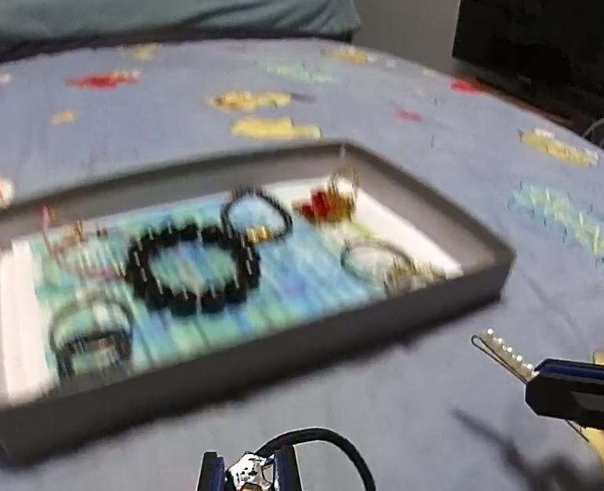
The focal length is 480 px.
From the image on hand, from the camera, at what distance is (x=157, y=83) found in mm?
719

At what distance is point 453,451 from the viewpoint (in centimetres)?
18.9

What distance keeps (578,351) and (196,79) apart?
0.682 m

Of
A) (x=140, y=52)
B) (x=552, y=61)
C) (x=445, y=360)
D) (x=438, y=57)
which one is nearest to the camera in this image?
(x=445, y=360)

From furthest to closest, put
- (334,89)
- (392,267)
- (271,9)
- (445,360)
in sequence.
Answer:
1. (271,9)
2. (334,89)
3. (392,267)
4. (445,360)

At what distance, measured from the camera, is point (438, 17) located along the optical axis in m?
1.914

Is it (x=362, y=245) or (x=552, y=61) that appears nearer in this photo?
(x=362, y=245)

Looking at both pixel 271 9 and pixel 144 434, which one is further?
pixel 271 9

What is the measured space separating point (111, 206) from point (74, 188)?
0.100ft

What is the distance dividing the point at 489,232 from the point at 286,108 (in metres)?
0.390

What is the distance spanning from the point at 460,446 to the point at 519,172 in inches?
16.63

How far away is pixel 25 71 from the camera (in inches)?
32.32

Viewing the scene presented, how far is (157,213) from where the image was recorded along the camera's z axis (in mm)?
343

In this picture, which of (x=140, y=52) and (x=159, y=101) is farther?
(x=140, y=52)

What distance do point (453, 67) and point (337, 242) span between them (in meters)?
1.834

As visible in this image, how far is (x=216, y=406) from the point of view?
7.69 inches

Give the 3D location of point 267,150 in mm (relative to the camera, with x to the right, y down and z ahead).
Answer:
(-26, -76, 381)

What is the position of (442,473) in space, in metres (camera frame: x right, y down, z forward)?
(0.062, 0.092, 0.181)

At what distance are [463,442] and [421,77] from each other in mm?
923

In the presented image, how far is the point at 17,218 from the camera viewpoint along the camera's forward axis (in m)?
0.292

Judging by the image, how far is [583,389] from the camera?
0.160m

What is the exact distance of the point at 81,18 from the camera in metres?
1.012

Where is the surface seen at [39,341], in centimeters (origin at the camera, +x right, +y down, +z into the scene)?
(-13.5, 4.5, 22.0)
